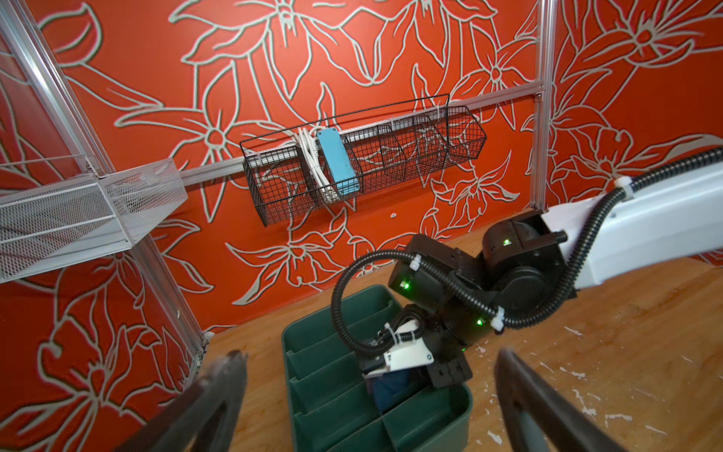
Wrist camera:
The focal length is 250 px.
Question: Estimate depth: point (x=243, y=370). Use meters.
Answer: 0.094

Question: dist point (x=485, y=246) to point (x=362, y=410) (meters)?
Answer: 0.312

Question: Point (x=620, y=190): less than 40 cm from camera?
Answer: Yep.

